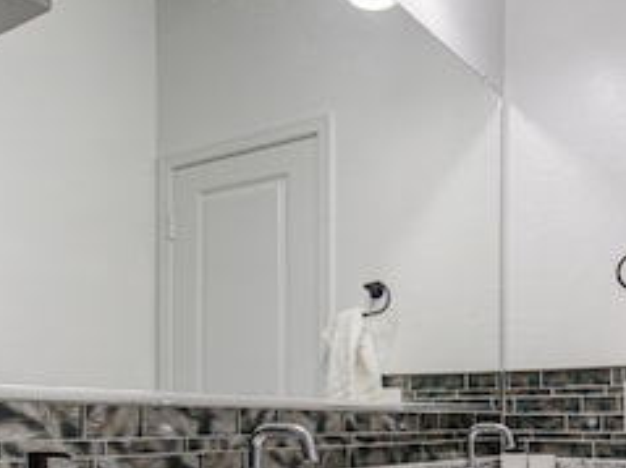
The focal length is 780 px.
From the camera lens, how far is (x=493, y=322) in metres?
2.16

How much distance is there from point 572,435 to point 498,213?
26.2 inches

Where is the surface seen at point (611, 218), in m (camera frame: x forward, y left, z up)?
(2.05, -0.80, 0.04)

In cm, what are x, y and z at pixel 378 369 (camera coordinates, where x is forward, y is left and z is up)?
(179, -15, -32)

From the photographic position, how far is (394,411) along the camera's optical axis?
1.80 metres

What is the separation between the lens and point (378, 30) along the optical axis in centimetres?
193

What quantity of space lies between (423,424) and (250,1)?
3.37 feet

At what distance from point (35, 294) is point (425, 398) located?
42.9 inches

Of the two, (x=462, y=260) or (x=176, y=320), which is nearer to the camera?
(x=176, y=320)

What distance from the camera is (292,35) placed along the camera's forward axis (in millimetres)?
1698

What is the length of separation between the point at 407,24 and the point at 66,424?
4.30ft

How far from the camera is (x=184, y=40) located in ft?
4.82

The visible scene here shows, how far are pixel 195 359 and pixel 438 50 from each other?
3.74ft

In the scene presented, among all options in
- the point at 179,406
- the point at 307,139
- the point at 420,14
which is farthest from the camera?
the point at 420,14

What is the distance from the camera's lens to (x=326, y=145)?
1744 mm

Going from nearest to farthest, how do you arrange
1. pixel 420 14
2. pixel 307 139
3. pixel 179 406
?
pixel 179 406 < pixel 307 139 < pixel 420 14

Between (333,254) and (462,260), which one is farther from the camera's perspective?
(462,260)

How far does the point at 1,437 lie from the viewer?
1043 millimetres

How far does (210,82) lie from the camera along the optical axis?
1503 millimetres

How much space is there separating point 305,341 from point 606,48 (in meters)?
1.21

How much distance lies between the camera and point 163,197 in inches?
54.1

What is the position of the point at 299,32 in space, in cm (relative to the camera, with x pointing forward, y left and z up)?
(172, 2, 40)
